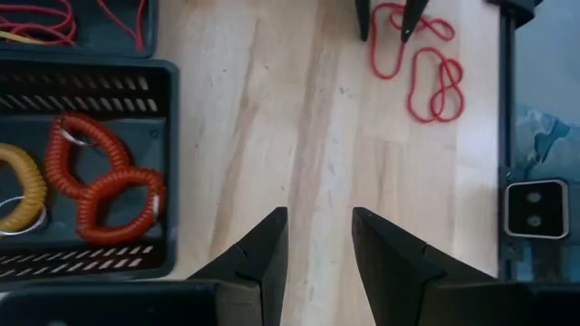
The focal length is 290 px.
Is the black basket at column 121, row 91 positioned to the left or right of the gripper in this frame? left
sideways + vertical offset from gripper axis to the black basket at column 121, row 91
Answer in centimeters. 11.2 cm left, then 3.8 cm up
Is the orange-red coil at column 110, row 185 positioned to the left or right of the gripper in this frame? left
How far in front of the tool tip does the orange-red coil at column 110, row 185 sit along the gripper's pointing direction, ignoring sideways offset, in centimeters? 6.2 cm
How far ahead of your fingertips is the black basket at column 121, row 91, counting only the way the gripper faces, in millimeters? 82 mm
